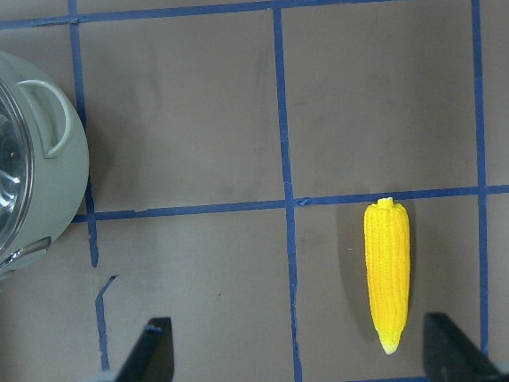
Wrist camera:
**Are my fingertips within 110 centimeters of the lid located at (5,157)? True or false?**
True

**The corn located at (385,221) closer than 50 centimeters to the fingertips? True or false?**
True

